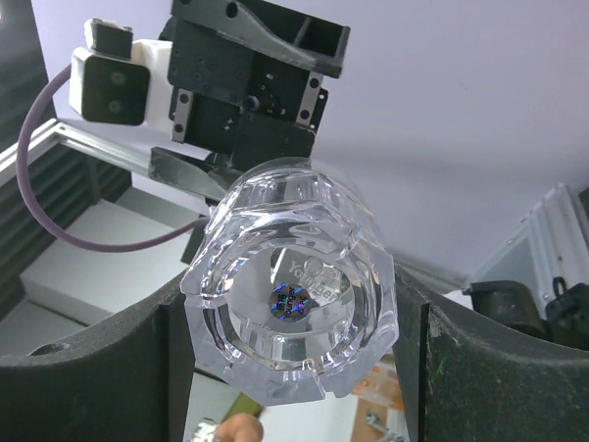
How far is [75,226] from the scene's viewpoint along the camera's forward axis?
310.0 centimetres

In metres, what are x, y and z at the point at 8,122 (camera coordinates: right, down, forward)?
(-1.704, -0.582, 2.296)

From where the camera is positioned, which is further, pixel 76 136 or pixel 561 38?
pixel 76 136

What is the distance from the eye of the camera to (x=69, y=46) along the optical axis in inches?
26.46

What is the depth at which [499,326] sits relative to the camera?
84 mm

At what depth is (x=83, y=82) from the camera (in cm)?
23.3

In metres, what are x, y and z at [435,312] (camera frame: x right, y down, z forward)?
(0.035, 0.023, 0.094)

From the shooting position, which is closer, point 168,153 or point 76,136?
point 168,153

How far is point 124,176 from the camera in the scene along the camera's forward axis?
356.5 cm

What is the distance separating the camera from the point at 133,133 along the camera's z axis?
771mm

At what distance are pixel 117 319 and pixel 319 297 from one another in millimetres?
56

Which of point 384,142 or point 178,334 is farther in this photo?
point 384,142

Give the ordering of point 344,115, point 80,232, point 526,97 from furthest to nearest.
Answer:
point 80,232 → point 344,115 → point 526,97

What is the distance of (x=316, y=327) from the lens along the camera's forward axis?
0.118 m

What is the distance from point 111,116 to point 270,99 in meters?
0.105

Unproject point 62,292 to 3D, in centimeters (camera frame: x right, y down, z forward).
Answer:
(-173.5, 53.5, 285.0)

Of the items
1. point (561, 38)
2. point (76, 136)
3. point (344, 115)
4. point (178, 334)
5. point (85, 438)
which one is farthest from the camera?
point (76, 136)

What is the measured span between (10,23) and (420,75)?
2479 mm

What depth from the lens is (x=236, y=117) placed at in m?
0.261

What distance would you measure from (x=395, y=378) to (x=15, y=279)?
3.085m

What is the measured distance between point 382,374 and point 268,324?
735 mm

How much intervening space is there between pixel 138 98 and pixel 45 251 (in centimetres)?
334.1

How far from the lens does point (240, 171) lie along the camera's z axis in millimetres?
244
